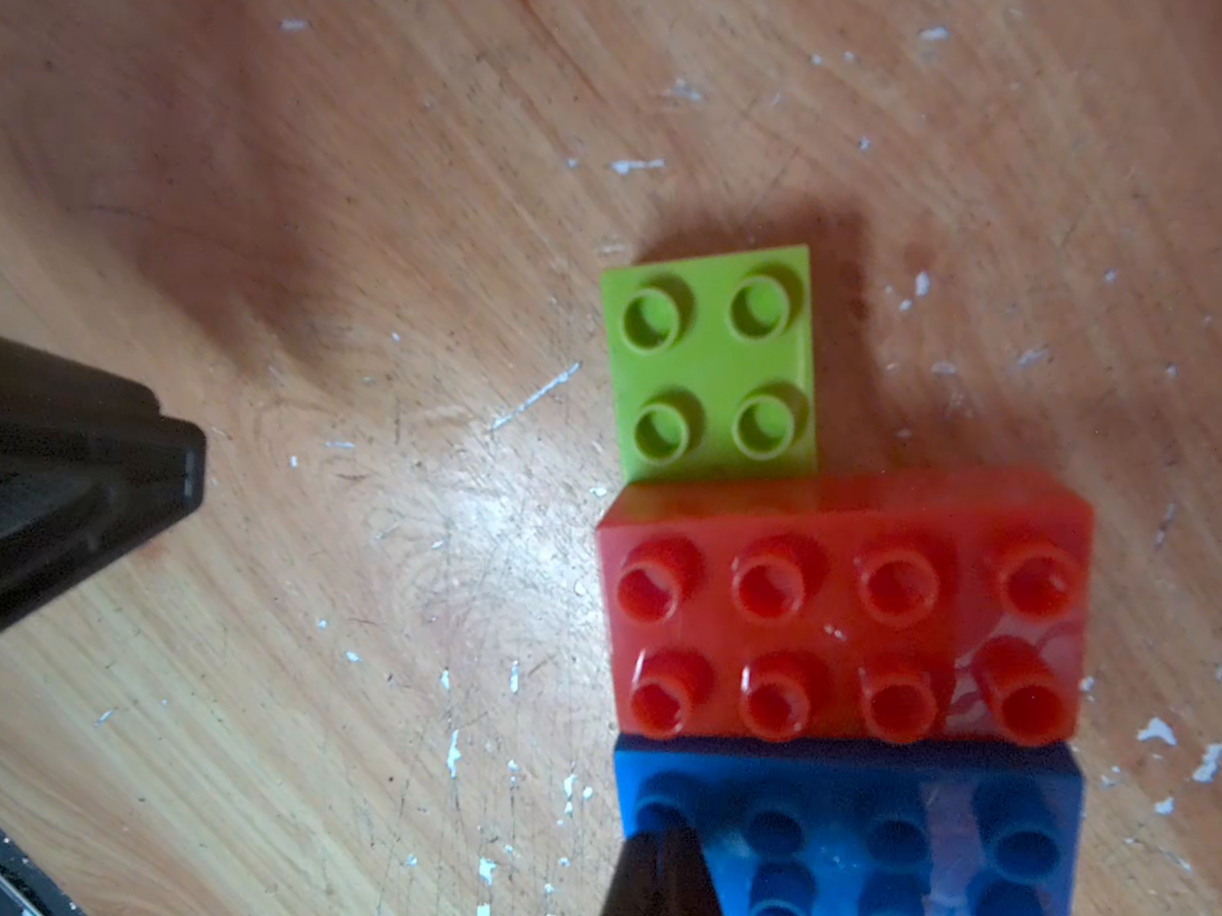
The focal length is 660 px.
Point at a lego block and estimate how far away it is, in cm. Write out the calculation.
Position in the image: (853, 608)
Endpoints: (604, 599), (1085, 609)
Size in pixels = sqrt((1085 - 604)^2 + (609 - 599)^2) = 481 px
Actual size ≈ 6.2 cm
Depth = focal length * actual size / size in pixels = 660 * 6.2 / 481 = 8.5 cm
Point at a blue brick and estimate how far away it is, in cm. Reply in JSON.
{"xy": [906, 852], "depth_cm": 9.0}
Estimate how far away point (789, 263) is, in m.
0.096
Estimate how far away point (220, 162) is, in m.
0.127
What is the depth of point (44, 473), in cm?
9.3
